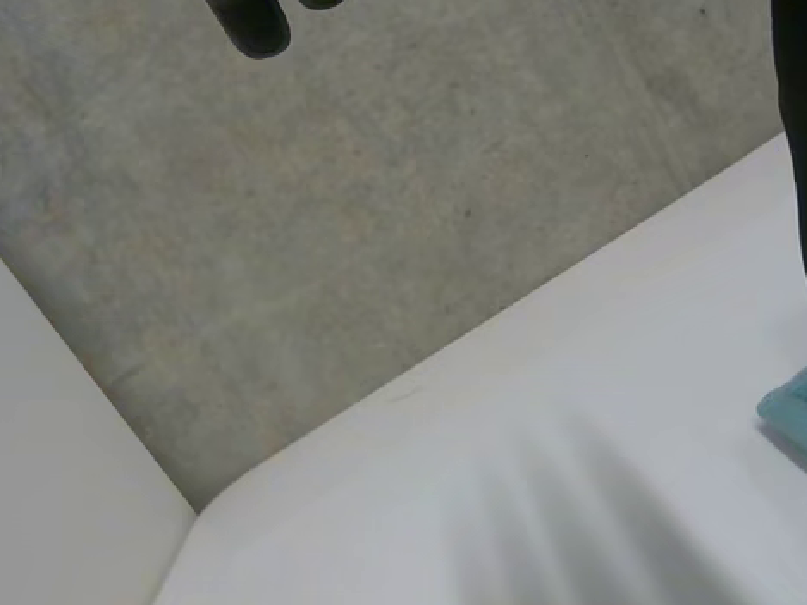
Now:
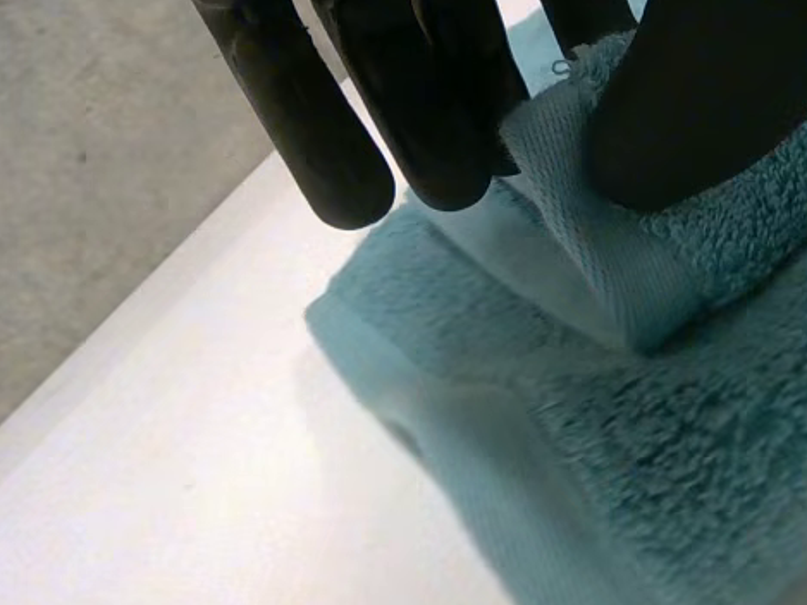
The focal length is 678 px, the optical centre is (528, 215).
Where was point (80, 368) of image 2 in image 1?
[425, 383]
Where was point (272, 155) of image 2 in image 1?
[608, 247]
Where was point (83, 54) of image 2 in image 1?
[494, 134]
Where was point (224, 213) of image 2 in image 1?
[562, 287]
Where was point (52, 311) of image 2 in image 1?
[408, 329]
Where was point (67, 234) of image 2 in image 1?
[438, 271]
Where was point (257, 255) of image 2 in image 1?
[617, 333]
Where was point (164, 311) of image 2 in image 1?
[512, 357]
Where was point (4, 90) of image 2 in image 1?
[434, 150]
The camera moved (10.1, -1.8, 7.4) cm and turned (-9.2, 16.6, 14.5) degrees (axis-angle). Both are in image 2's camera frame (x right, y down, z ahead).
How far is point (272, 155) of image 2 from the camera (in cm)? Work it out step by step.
Same point in image 1: (608, 247)
Lens distortion: small
Corrected for the turn = (608, 247) rotated by (9.2, -16.6, -14.5) degrees = (403, 142)
Shift in x = 403 - 272 = 131 px
Pixels from centre = 403 - 528 = -125 px
Depth = (focal length * move right - pixels from centre * move ahead) / shift = (678 * 10.1 - (-125) * 7.4) / 131 = (6847.8 - (-925)) / 131 = 7772.8 / 131 = 59.3 cm
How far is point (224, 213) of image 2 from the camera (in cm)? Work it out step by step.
Same point in image 1: (562, 287)
Lens distortion: small
Corrected for the turn = (562, 287) rotated by (9.2, -16.6, -14.5) degrees = (368, 193)
Shift in x = 368 - 224 = 144 px
Pixels from centre = 368 - 528 = -160 px
Depth = (focal length * move right - pixels from centre * move ahead) / shift = (678 * 10.1 - (-160) * 7.4) / 144 = (6847.8 - (-1184)) / 144 = 8031.8 / 144 = 55.8 cm
